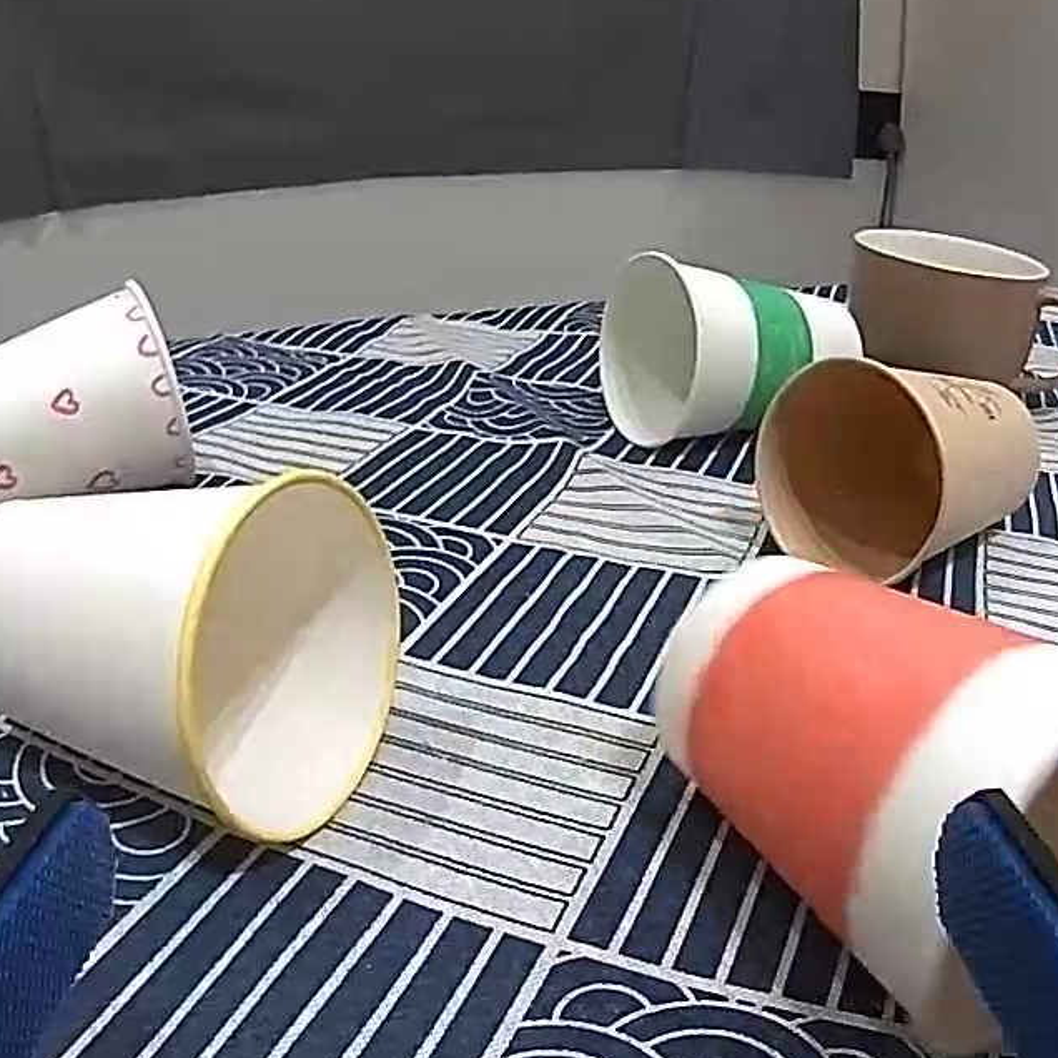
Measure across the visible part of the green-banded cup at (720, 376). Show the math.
Physical span ≈ 6.3 cm
Endpoints: (704, 437), (746, 279)
Apparent span = √((746 - 704)² + (437 - 279)²) = 163 px
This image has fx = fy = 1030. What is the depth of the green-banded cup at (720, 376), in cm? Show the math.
Depth = focal length · physical span / apparent span = 1030 · 6.3 / 163 = 39.8 cm
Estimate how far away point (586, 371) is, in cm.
47.8
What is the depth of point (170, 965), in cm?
17.0
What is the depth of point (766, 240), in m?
1.187
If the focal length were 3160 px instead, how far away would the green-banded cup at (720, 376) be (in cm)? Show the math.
Depth = focal length · physical span / apparent span = 3160 · 6.3 / 163 = 122.1 cm
